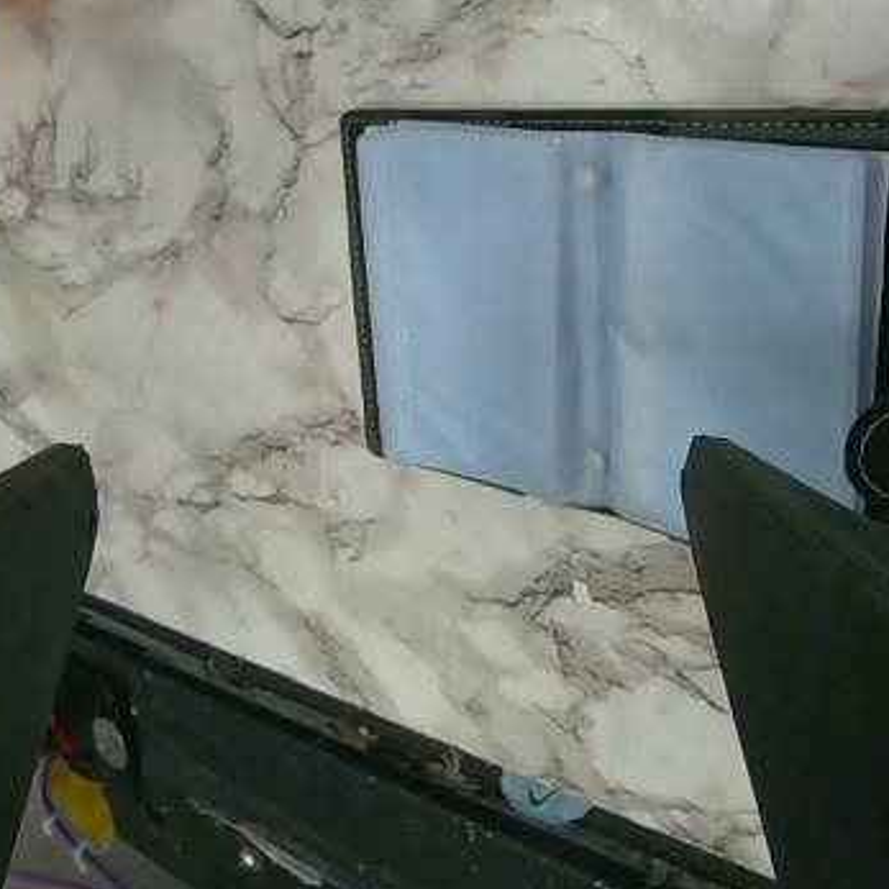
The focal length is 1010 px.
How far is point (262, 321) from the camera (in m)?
0.339
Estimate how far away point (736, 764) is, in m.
0.261
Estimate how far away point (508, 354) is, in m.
0.260
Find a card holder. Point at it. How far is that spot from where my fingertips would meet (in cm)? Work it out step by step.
Where the fingertips would meet: at (385, 464), depth ≈ 14.9 cm
Card holder: at (593, 288), depth ≈ 24.1 cm
Ahead = object depth − fingertip depth = 24.1 − 14.9 = 9.2 cm
Right of the fingertips ≈ 4.6 cm
Down from the fingertips ≈ -3.0 cm
Total distance = √(ahead² + right² + down²) = √(9.2² + 4.6² + (-3.0)²) = 10.7 cm
